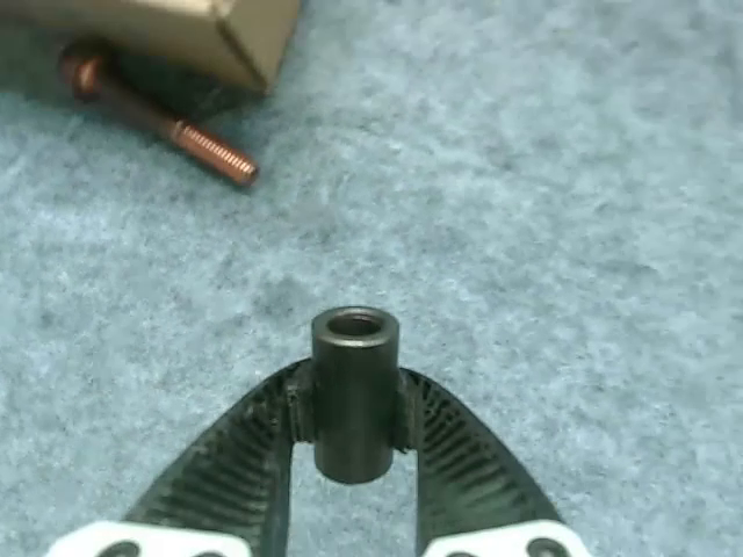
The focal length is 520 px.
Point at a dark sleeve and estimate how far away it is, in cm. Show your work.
Pixel: (354, 371)
Endpoints: (355, 483), (356, 306)
Size in the image = sqrt((356 - 355)^2 + (483 - 306)^2) = 177 px
Real size: about 3.9 cm
Distance from the camera = focal length * real size / size in the image = 520 * 3.9 / 177 = 11.5 cm
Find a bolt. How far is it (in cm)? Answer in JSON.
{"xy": [157, 116], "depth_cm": 17.9}
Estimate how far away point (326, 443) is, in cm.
11.3
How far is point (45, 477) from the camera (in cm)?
18.8
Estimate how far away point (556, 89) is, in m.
0.17
